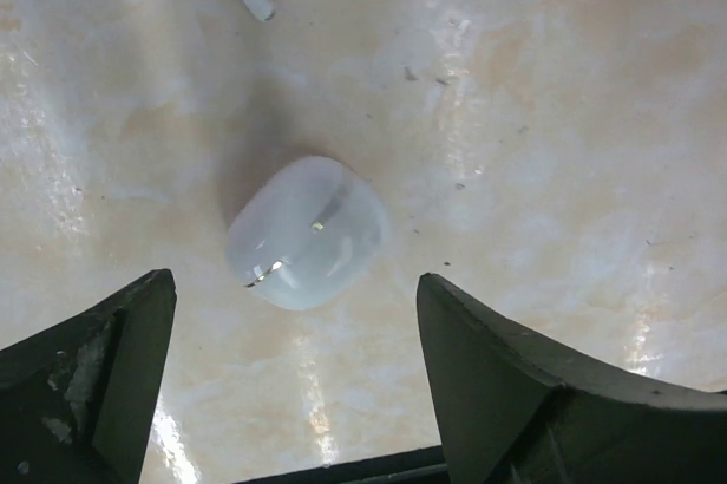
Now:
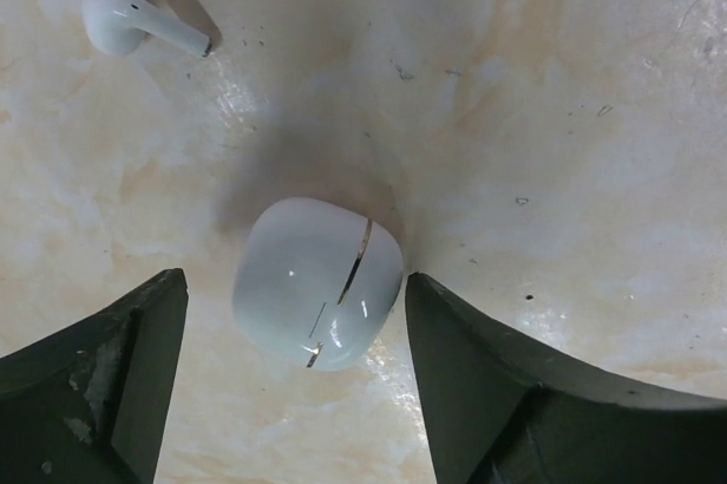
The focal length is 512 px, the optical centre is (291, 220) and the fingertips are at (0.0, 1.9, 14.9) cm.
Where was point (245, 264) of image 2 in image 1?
[247, 224]
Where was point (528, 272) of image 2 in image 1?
[450, 243]
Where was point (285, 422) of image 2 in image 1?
[211, 382]
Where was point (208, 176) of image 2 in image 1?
[222, 127]
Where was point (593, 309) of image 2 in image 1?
[484, 275]
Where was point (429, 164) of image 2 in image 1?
[406, 148]
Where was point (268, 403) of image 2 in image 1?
[201, 362]
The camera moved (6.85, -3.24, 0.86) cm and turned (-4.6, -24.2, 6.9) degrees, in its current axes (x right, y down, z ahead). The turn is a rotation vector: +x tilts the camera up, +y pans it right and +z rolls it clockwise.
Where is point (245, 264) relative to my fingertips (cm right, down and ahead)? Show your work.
In image 1: (247, 224)
Lens distortion: small
With the camera's turn undone = (247, 224) rotated by (4.6, 24.2, -6.9) degrees = (468, 173)
Parallax in x = 468 - 245 = 223 px
Pixels from centre = 468 - 291 = 177 px
Depth = (focal length × move right - pixels from centre × move ahead) / parallax = (512 × 6.85 - 177 × 0.86) / 223 = (3507.2 - 152.22) / 223 = 3354.98 / 223 = 15.0 cm
Right of the camera = (x - centre x) × depth / focal length = (245 - 291) × 15.0 / 512 = -1.3 cm
Down from the camera = (y - centre y) × depth / focal length = (264 - 220) × 15.0 / 512 = 1.3 cm
Offset = (right, down, depth) - fingertips = (-1.3, 1.3, 15.0) - (0.0, 1.9, 14.9) = (-1.3, -0.6, 0.1) cm
Would the fingertips close on that exact spot? maybe
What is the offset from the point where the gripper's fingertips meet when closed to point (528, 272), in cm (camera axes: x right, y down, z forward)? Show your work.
In image 1: (450, 243)
Lens distortion: small
With the camera's turn undone = (450, 243) rotated by (4.6, 24.2, -6.9) degrees = (743, 162)
Parallax in x = 743 - 528 = 215 px
Pixels from centre = 743 - 291 = 452 px
Depth = (focal length × move right - pixels from centre × move ahead) / parallax = (512 × 6.85 - 452 × 0.86) / 215 = (3507.2 - 388.72) / 215 = 3118.48 / 215 = 14.5 cm
Right of the camera = (x - centre x) × depth / focal length = (528 - 291) × 14.5 / 512 = 6.7 cm
Down from the camera = (y - centre y) × depth / focal length = (272 - 220) × 14.5 / 512 = 1.5 cm
Offset = (right, down, depth) - fingertips = (6.7, 1.5, 14.5) - (0.0, 1.9, 14.9) = (6.7, -0.4, -0.4) cm
Would the fingertips close on that exact spot? no
